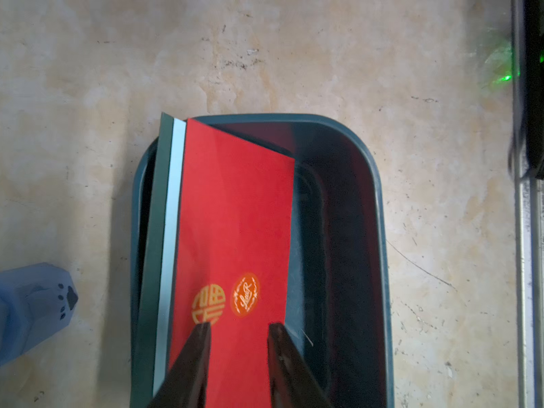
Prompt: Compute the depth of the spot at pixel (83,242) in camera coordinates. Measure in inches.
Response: 7.4 in or so.

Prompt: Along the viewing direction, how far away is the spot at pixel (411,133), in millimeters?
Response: 244 mm from the camera.

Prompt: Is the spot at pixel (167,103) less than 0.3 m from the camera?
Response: Yes

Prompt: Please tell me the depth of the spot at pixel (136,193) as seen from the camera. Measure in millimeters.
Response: The spot at pixel (136,193) sits about 135 mm away.

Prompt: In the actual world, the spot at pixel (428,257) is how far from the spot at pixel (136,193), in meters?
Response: That's roughly 0.260 m.

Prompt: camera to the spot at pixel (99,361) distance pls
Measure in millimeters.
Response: Roughly 185 mm from the viewpoint.

